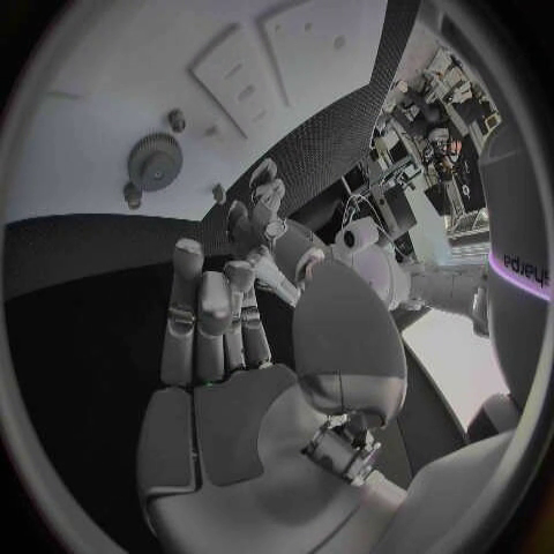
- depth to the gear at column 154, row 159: 4.2 in
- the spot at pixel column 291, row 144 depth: 9.7 in
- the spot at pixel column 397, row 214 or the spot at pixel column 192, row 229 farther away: The spot at pixel column 397, row 214
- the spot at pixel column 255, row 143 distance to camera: 7.8 in
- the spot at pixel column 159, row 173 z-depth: 4.8 in
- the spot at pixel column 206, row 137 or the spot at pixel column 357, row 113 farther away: The spot at pixel column 357, row 113
